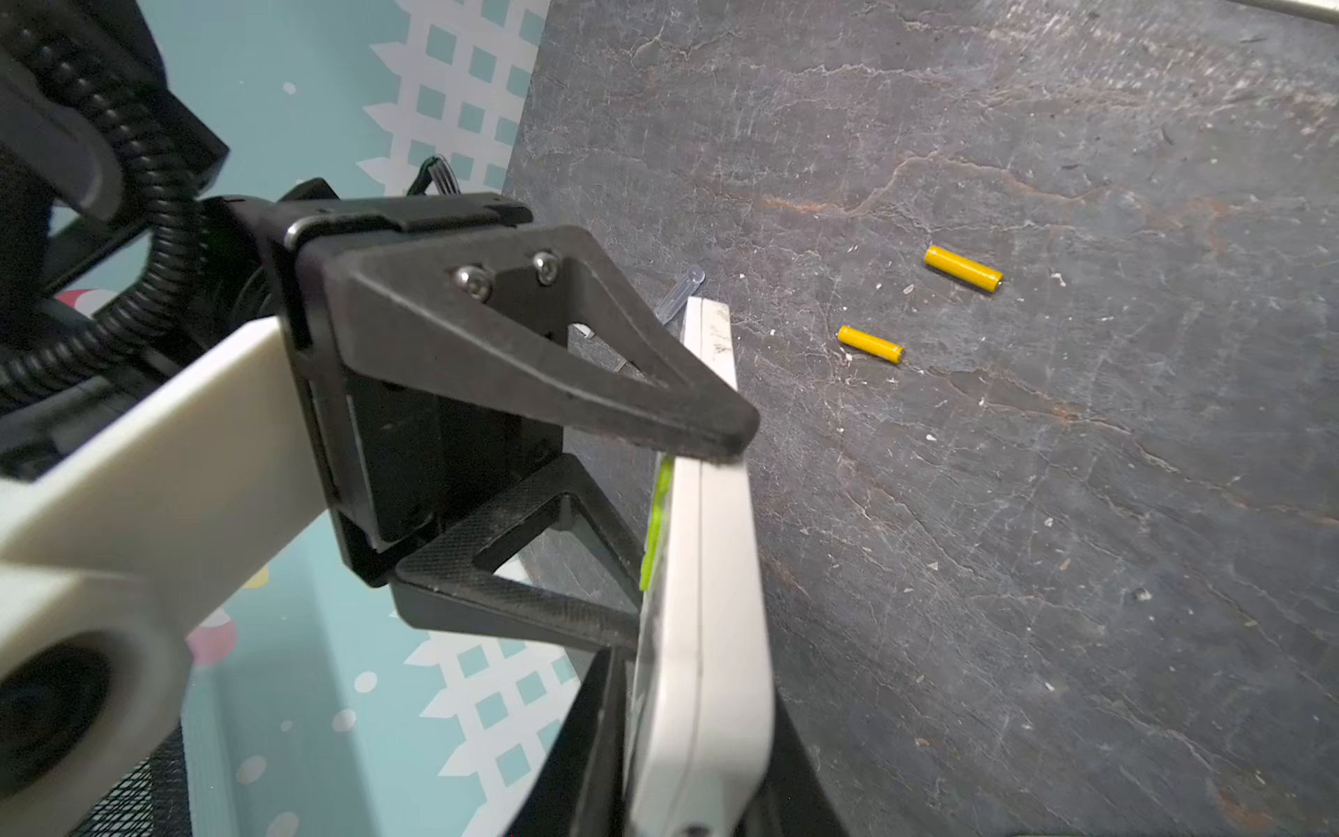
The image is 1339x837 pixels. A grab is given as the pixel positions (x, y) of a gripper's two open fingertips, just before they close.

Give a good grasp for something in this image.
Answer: [[907, 256], [1028, 288]]

